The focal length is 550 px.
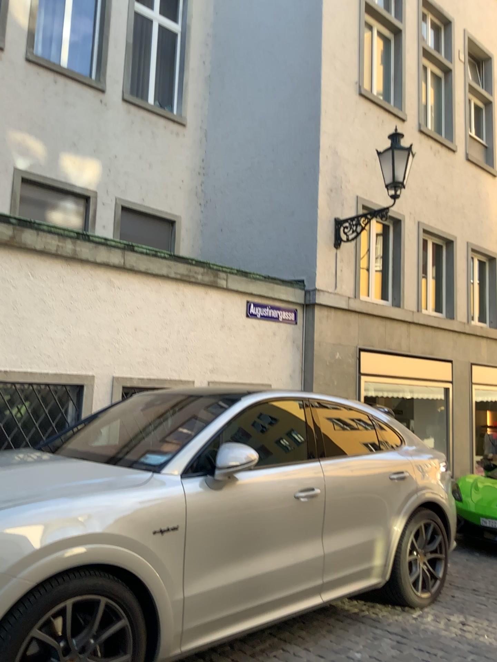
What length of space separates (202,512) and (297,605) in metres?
0.98

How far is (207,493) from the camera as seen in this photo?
2934 mm

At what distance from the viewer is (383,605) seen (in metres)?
4.17

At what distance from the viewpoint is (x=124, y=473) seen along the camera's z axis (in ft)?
9.55

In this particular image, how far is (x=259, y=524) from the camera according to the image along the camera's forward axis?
10.3ft

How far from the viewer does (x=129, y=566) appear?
2.53 m

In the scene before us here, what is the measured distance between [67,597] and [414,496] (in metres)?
2.82

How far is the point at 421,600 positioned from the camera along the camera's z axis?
13.7 ft

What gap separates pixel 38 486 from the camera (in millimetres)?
2648

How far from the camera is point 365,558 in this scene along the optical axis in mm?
3801

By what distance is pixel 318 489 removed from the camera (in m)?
3.53

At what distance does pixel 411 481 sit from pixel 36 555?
290cm

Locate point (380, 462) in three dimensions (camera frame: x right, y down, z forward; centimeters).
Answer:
(98, 103, 406)

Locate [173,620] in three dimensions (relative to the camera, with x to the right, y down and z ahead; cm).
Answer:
(-36, 145, 269)

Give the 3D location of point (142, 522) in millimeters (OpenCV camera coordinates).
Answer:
(-503, 951, 2635)
